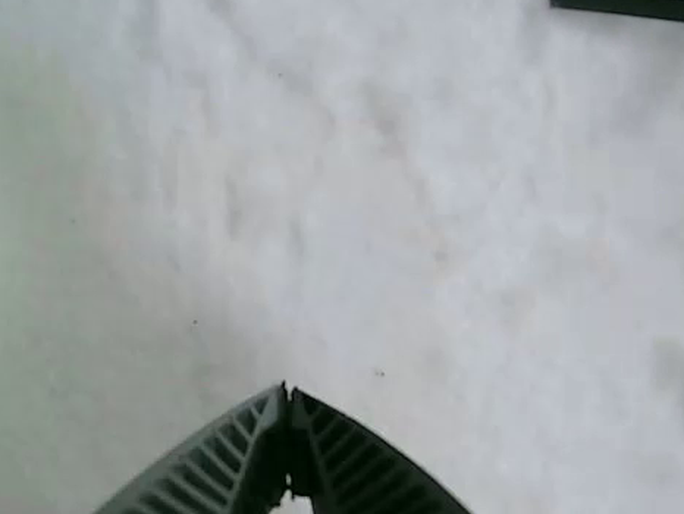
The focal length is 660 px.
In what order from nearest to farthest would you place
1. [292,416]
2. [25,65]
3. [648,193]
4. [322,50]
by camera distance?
[292,416]
[648,193]
[322,50]
[25,65]

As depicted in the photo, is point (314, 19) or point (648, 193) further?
point (314, 19)

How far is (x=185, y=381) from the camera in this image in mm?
171

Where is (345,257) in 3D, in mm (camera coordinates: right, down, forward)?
(1, 0, 162)

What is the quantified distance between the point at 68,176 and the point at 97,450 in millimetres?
75

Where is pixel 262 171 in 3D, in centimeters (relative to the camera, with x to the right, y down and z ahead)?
(-2.0, -2.2, 16.8)

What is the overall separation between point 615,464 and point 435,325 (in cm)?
4.9

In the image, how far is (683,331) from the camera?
14.2cm

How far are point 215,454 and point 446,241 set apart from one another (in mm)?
77

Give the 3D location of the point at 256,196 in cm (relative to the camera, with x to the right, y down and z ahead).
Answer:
(-2.2, -1.5, 16.8)

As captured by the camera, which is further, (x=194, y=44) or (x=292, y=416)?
(x=194, y=44)

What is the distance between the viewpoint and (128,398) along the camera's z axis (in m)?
0.175

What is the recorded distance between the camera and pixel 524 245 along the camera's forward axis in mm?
151

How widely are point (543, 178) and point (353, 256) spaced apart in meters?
0.047

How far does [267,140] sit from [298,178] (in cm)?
1.3

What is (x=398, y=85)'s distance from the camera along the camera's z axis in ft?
0.526

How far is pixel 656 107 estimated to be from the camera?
14.6 centimetres

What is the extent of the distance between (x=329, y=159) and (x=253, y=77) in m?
0.030

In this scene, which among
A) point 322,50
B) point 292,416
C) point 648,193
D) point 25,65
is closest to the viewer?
point 292,416

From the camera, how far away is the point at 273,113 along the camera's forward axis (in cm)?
16.8

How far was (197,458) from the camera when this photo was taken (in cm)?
10.4

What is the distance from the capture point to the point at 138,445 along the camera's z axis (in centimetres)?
17.4
